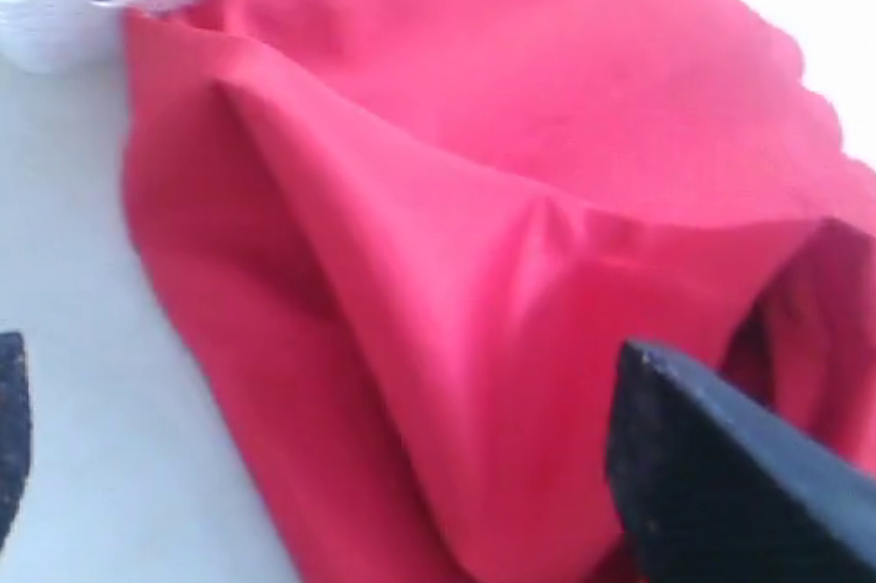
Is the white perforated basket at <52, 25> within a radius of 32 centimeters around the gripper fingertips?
Yes
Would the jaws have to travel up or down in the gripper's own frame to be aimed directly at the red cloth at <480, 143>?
Down
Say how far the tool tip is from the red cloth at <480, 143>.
287 millimeters
